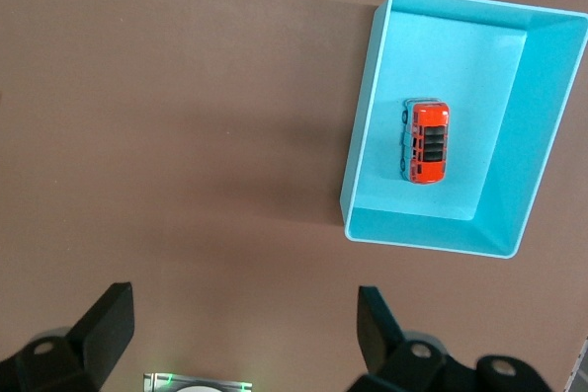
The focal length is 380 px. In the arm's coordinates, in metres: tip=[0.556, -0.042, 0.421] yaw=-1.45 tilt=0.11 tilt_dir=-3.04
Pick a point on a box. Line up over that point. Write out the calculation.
Box: pixel (363, 145)
Going straight down, the gripper lands at: (264, 133)
Gap right in the image: about 0.128 m
Gap up in the image: about -0.003 m
Image right, in the arm's axes = (cos(yaw), sin(yaw)) = (cos(-1.45), sin(-1.45)) = (0.121, -0.993)
Image up, in the arm's axes = (-sin(yaw), cos(yaw)) = (0.993, 0.121)
Move = gap right * image right + gap up * image up = 0.128 * (0.121, -0.993) + (-0.003) * (0.993, 0.121) = (0.013, -0.127) m
Target = tip + move = (0.556, -0.042) + (0.013, -0.127) = (0.569, -0.169) m
Distance to move = sqrt(0.013^2 + (-0.127)^2) = 0.128 m
Lined up already (within 0.02 m)? 0.128 >= 0.02, so no
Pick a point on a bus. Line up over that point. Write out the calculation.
Bus: pixel (427, 140)
Going straight down, the gripper lands at: (264, 133)
Gap right in the image: about 0.225 m
Gap up in the image: about -0.005 m
Image right, in the arm's axes = (cos(yaw), sin(yaw)) = (cos(-1.45), sin(-1.45)) = (0.121, -0.993)
Image up, in the arm's axes = (-sin(yaw), cos(yaw)) = (0.993, 0.121)
Move = gap right * image right + gap up * image up = 0.225 * (0.121, -0.993) + (-0.005) * (0.993, 0.121) = (0.022, -0.224) m
Target = tip + move = (0.556, -0.042) + (0.022, -0.224) = (0.578, -0.266) m
Distance to move = sqrt(0.022^2 + (-0.224)^2) = 0.225 m
Lined up already (within 0.02 m)? 0.225 >= 0.02, so no
